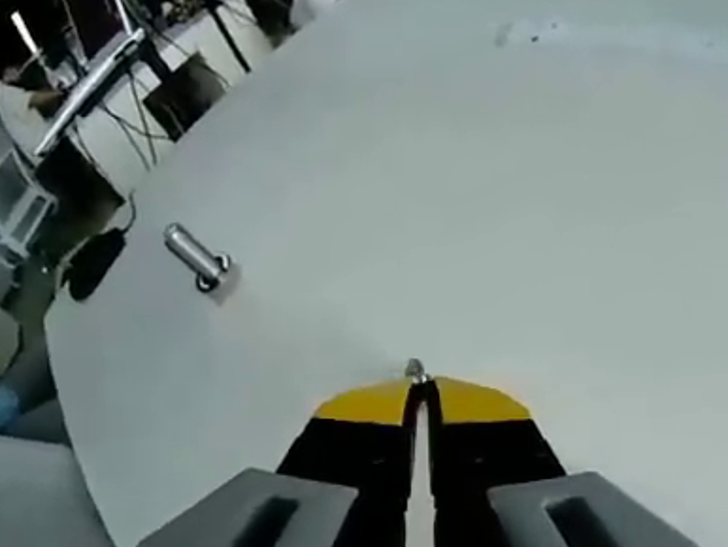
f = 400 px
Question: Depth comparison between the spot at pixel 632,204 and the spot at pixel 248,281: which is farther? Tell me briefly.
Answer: My answer is the spot at pixel 248,281.

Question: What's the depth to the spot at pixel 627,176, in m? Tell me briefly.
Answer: About 0.202 m.

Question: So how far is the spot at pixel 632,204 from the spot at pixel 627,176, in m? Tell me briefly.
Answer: I get 0.024 m.

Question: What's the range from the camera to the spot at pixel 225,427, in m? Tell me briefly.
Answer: Estimated at 0.233 m.

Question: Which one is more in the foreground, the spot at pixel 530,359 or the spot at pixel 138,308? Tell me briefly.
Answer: The spot at pixel 530,359 is closest.

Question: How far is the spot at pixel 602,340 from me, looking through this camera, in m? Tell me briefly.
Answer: Somewhere near 0.166 m.

